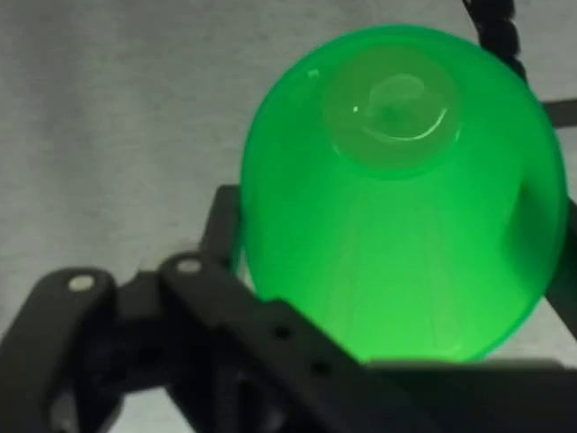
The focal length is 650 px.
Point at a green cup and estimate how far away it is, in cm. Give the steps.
Pixel: (396, 227)
Edge pixels: (241, 192), (566, 192)
Apparent span = 566 - 241 = 325 px
True span: about 7.2 cm
Distance from the camera = focal length * true span / apparent span = 650 * 7.2 / 325 = 14.4 cm
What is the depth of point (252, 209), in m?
0.15
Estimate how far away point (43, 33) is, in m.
1.05
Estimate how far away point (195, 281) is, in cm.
11.5
